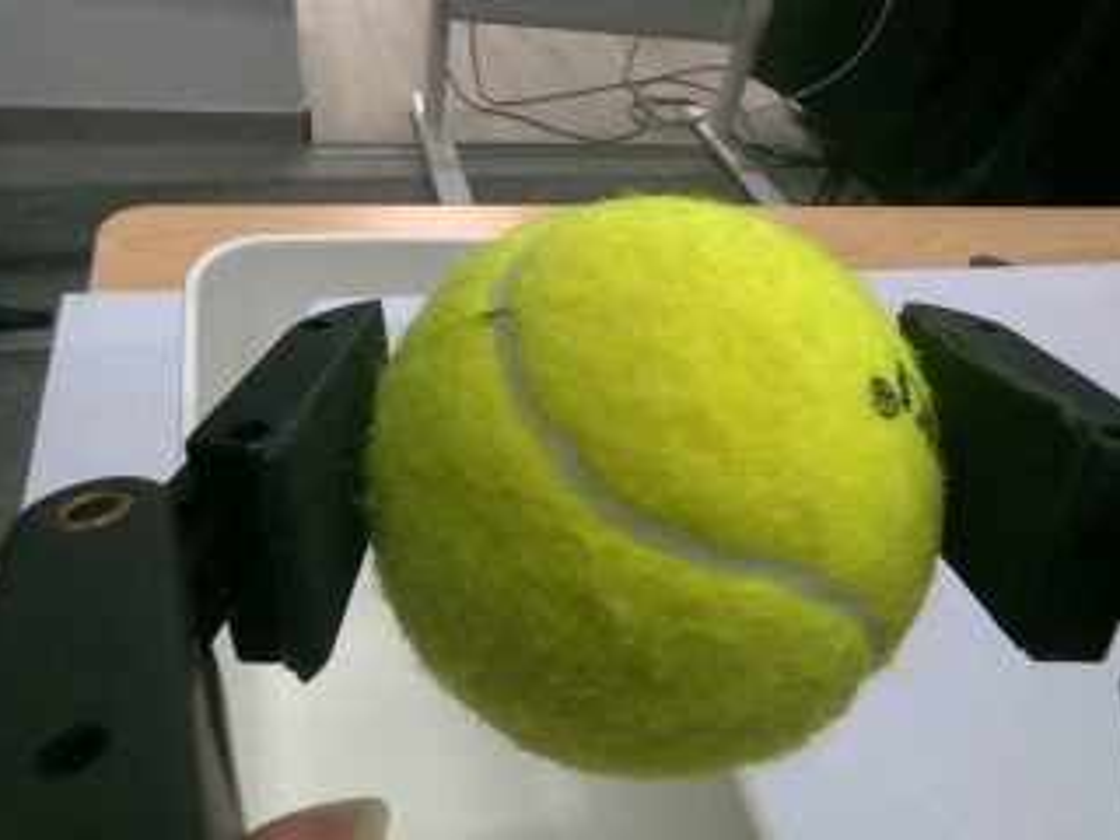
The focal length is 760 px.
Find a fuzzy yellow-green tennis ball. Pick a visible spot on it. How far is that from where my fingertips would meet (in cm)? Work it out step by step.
Where the fingertips would meet: pixel (624, 387), depth ≈ 10.8 cm
Fuzzy yellow-green tennis ball: pixel (656, 498), depth ≈ 5.9 cm
Ahead = object depth - fingertip depth = 5.9 - 10.8 = -4.9 cm
Right of the fingertips ≈ 0.0 cm
Down from the fingertips ≈ 1.1 cm
Distance = sqrt(ahead^2 + right^2 + down^2) = sqrt((-4.9)^2 + 0.0^2 + 1.1^2) = 5.0 cm
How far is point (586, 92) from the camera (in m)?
2.203
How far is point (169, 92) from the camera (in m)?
1.559
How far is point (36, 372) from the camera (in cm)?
113.0
